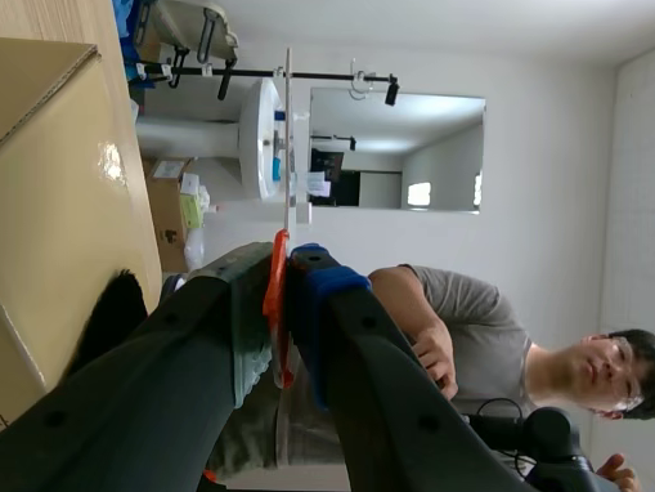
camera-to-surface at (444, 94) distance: 8.0 feet
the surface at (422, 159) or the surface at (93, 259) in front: the surface at (93, 259)
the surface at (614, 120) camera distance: 7.9 feet
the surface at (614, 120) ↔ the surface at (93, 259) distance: 8.9 feet
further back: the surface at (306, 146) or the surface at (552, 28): the surface at (306, 146)
